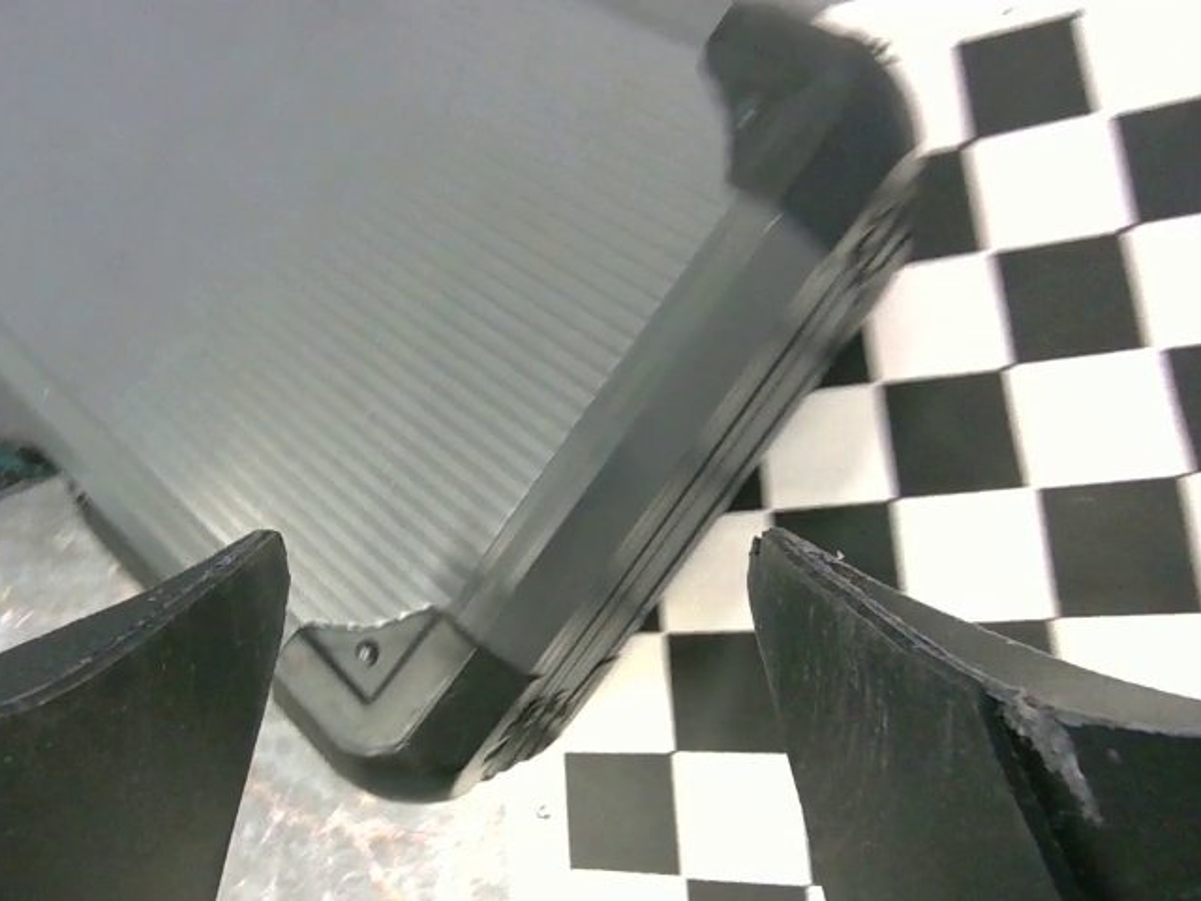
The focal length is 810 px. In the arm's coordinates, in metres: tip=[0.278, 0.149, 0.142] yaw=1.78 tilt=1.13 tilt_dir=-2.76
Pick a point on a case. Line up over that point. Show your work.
Case: pixel (404, 276)
Going straight down, the gripper lands at: (573, 560)
Offset right in the image: about -0.043 m
Offset up in the image: about 0.072 m
Image right, in the arm's axes = (cos(yaw), sin(yaw)) = (cos(1.78), sin(1.78)) = (-0.208, 0.978)
Image up, in the arm's axes = (-sin(yaw), cos(yaw)) = (-0.978, -0.208)
Move = offset right * image right + offset up * image up = -0.043 * (-0.208, 0.978) + 0.072 * (-0.978, -0.208) = (-0.061, -0.057) m
New position = tip + move = (0.278, 0.149) + (-0.061, -0.057) = (0.217, 0.092) m
Distance to move = sqrt((-0.061)^2 + (-0.057)^2) = 0.083 m
Lined up to begin with (within 0.02 m)? 0.083 >= 0.02, so no
